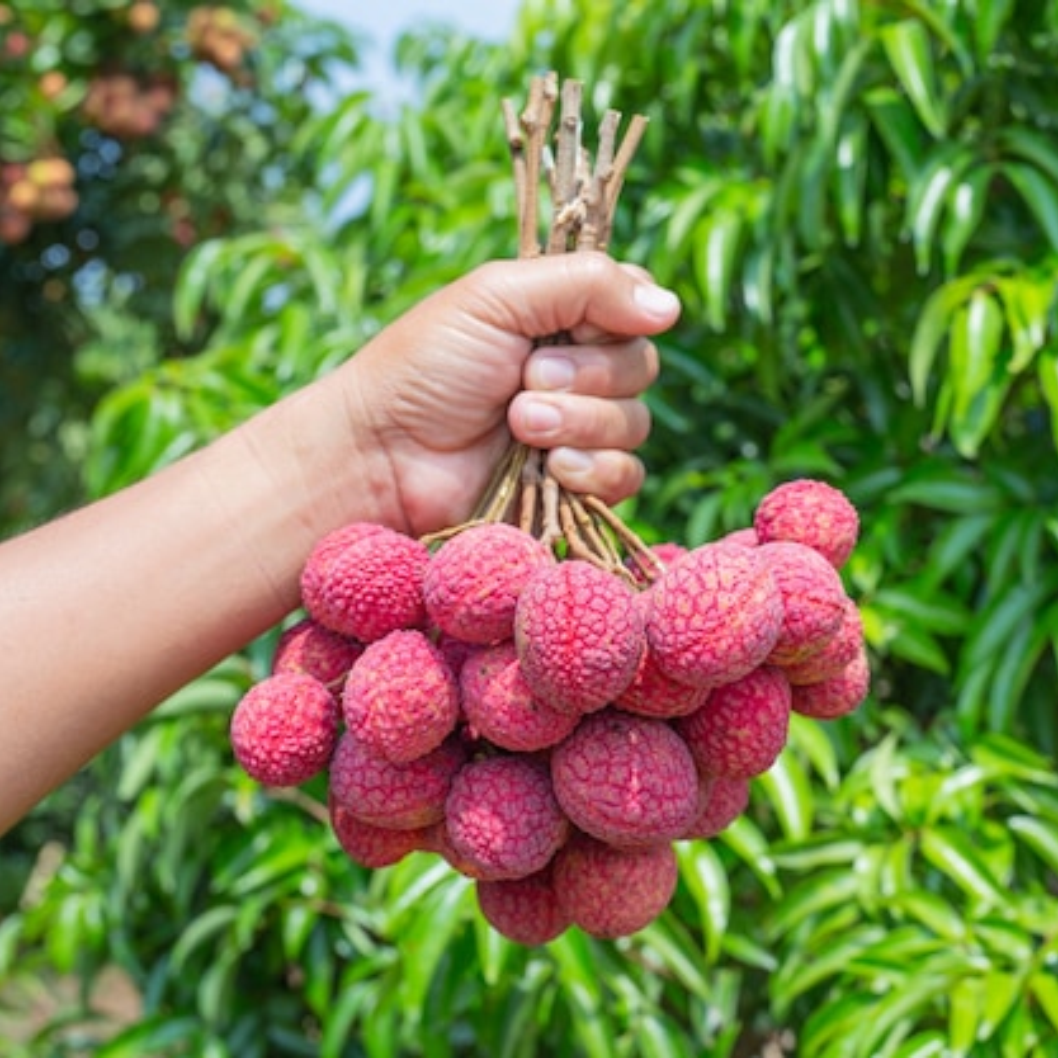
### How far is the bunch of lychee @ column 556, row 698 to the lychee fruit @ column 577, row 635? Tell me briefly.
About 20 millimeters apart.

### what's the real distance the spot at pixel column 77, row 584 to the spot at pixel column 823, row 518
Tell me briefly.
Somewhere around 240 millimeters.

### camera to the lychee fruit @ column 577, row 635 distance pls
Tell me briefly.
About 605 millimeters from the camera.

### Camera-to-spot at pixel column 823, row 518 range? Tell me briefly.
Its depth is about 676 millimeters.

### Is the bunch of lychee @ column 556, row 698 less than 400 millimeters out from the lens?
no

